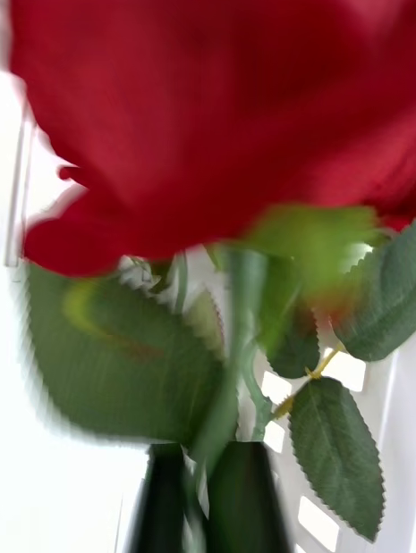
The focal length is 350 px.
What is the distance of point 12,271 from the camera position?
15.4cm

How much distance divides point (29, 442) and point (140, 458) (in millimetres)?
59

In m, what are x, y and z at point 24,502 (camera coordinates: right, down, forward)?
(-0.087, 0.108, 0.163)

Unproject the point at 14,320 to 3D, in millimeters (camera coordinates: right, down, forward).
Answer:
(-88, 20, 157)

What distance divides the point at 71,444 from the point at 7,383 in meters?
0.044

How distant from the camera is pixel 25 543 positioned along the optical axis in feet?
0.541

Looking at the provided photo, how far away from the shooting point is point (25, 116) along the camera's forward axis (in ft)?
0.495

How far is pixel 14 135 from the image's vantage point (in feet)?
0.491

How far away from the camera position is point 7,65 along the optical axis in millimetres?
145

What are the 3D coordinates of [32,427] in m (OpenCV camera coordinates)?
(-0.083, 0.072, 0.163)

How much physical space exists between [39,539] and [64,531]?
0.011 metres

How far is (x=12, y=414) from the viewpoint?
16.0 cm

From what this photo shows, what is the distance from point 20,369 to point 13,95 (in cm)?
12.1

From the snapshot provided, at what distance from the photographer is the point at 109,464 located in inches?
7.08

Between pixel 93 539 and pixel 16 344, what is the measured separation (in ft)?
0.367

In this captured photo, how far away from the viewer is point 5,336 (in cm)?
15.6

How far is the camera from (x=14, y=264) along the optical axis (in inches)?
6.10

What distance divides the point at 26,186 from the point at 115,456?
0.464 ft
